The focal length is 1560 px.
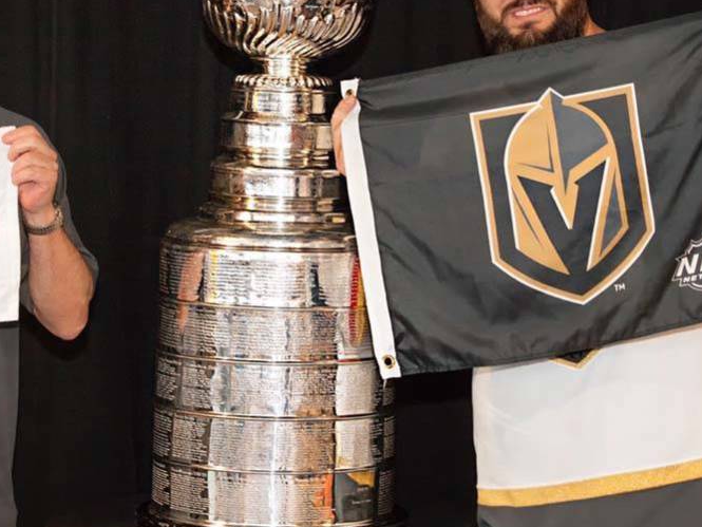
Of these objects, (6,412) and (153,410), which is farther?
(153,410)

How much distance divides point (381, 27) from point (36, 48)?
87 cm

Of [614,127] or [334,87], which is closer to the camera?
[614,127]

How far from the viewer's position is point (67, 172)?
3.83m

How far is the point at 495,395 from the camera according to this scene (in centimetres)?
292

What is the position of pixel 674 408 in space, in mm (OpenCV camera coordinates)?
(567, 254, 2778)

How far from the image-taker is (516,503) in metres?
2.86

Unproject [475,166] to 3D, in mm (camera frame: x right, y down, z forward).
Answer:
(228, -178, 2868)

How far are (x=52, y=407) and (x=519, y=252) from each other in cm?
155

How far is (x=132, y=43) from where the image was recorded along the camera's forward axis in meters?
3.90

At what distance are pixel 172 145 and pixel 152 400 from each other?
0.65 meters

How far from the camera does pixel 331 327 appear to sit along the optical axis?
3.13 m

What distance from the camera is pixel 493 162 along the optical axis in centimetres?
287

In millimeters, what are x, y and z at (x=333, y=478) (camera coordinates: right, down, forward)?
(-37, 434, 3165)

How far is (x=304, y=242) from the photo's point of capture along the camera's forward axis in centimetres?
312

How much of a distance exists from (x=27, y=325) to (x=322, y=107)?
111 centimetres

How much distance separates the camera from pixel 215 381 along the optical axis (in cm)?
313

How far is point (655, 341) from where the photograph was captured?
2.84 meters

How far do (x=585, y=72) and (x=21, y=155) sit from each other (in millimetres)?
1069

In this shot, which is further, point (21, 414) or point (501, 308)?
point (21, 414)

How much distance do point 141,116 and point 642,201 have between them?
59.9 inches
